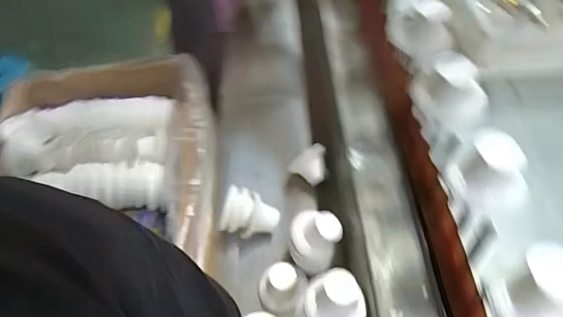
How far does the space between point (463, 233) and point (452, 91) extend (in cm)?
19.7

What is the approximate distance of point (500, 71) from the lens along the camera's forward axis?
3.172 feet

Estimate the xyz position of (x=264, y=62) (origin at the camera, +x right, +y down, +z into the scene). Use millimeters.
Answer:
(-58, -325, 1487)

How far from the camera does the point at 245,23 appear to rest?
138.2cm

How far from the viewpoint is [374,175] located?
810 mm

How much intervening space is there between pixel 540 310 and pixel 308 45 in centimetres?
116.4

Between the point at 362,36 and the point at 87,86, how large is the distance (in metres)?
0.632

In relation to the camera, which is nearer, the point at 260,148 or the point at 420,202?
the point at 420,202

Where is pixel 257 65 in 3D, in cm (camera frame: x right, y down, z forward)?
(-8.1, -31.5, 149.3)

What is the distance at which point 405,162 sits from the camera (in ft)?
2.577

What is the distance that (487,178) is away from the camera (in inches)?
20.66

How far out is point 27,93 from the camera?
3.321ft

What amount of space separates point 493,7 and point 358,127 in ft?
1.453

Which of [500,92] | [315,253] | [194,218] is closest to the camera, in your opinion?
[194,218]

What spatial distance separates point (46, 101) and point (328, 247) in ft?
2.368

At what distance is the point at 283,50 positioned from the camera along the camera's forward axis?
57.62 inches

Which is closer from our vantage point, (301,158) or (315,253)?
(315,253)

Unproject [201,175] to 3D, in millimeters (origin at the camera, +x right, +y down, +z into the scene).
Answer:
(-142, 29, 771)

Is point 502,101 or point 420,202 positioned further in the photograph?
point 502,101

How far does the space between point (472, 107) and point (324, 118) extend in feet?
3.417

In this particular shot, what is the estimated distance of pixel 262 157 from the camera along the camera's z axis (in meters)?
1.326

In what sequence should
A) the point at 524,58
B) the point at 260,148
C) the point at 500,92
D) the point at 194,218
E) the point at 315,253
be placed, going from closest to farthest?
1. the point at 194,218
2. the point at 315,253
3. the point at 524,58
4. the point at 500,92
5. the point at 260,148

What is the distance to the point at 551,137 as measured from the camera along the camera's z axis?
704 millimetres
